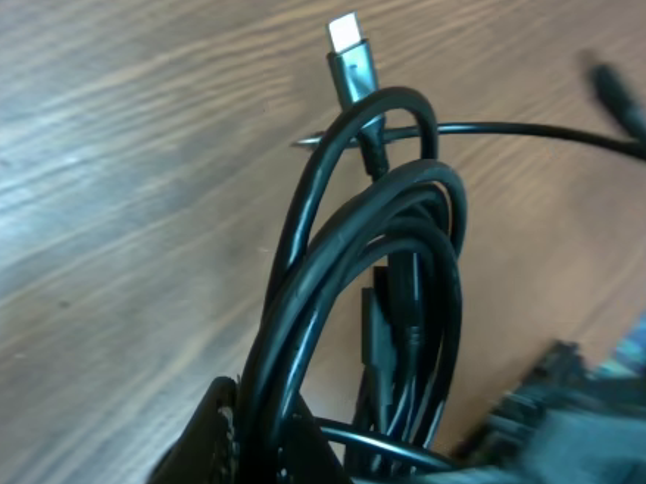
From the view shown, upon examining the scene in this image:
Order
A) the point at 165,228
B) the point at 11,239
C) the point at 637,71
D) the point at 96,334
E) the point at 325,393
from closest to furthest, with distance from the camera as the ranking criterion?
the point at 11,239
the point at 96,334
the point at 165,228
the point at 325,393
the point at 637,71

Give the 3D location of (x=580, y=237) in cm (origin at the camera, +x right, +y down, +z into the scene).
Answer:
(25.3, -0.5, 50.7)

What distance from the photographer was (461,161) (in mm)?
424

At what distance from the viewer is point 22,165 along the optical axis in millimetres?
247

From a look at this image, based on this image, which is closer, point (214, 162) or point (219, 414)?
point (219, 414)

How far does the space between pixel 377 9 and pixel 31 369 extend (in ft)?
1.157

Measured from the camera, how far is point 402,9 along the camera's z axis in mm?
395

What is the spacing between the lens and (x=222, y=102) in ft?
1.021

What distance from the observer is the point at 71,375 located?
25.7 centimetres

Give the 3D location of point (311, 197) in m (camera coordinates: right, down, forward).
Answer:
(-0.003, -0.009, 0.092)

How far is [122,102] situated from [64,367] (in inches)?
6.28

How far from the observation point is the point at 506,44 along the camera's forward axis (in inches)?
18.11

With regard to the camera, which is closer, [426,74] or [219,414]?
[219,414]

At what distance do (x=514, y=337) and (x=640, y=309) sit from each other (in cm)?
20.2

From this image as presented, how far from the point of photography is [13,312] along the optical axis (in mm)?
242

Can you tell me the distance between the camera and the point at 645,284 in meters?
0.564

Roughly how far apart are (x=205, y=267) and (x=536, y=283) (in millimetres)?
320

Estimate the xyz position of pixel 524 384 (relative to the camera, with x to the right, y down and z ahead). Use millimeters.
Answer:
(177, 127, 448)

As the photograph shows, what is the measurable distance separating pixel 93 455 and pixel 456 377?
0.933 ft

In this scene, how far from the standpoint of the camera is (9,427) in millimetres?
240

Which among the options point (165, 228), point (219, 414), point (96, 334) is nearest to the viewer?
point (219, 414)

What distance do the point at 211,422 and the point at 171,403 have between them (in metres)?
0.238

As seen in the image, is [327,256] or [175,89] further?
[175,89]
